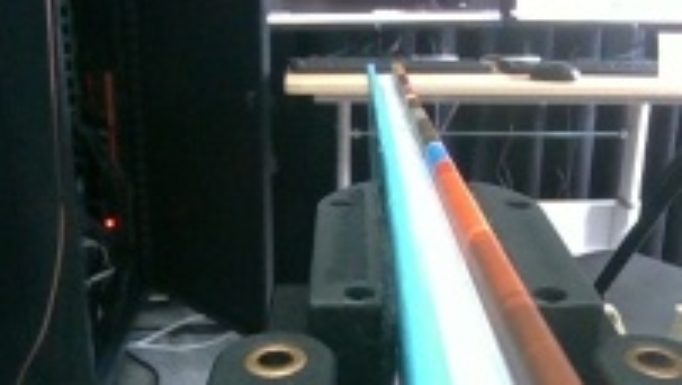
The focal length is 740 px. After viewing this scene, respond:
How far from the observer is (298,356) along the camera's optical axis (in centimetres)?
7.5

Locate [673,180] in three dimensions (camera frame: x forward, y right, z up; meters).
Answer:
(0.894, 0.409, 0.014)

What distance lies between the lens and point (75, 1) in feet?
6.022

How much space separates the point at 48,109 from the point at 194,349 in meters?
0.865

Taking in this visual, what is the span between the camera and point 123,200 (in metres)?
1.921

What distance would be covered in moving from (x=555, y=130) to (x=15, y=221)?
4.692ft

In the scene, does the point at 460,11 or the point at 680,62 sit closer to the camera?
the point at 680,62

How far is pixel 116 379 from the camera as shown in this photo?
176.3 centimetres

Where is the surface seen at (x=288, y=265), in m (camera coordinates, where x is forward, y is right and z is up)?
(2.010, -0.142, -0.201)

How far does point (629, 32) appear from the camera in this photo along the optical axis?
185.0 centimetres

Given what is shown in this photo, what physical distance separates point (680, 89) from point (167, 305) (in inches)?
57.26

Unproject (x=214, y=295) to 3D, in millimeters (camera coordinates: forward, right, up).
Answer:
(1827, -314, -258)

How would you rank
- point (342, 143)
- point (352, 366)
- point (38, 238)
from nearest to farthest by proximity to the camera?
point (352, 366) → point (38, 238) → point (342, 143)

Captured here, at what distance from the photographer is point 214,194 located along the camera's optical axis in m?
1.743

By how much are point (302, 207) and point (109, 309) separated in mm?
551

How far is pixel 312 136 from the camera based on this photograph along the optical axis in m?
1.904

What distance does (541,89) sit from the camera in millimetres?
1493

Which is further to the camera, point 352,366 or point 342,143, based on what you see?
point 342,143

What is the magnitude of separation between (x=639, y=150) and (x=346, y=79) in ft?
2.662

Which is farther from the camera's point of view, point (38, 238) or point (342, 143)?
point (342, 143)

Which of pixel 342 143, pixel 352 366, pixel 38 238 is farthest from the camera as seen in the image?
pixel 342 143

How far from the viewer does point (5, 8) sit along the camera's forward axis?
1255 mm

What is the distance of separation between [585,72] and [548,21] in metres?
0.206
